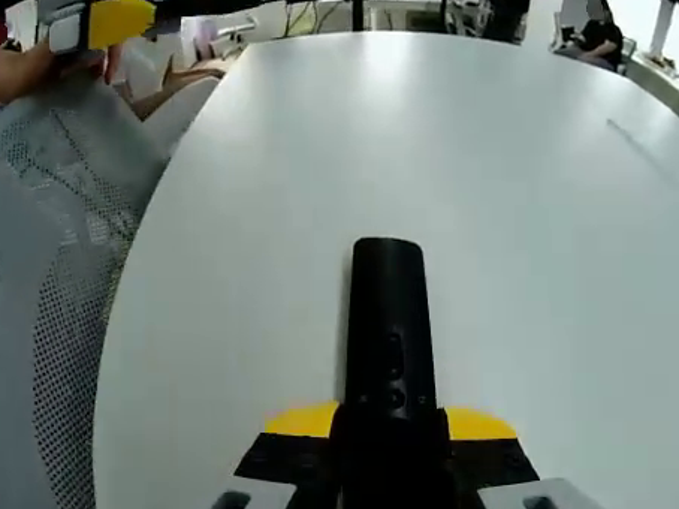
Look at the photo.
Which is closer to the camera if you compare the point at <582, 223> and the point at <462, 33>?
The point at <582, 223>

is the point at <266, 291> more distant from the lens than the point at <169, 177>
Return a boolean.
False

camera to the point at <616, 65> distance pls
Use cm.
About 142.9 cm

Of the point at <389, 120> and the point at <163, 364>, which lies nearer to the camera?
The point at <163, 364>

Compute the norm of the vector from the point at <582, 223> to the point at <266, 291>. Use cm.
About 22.1 cm

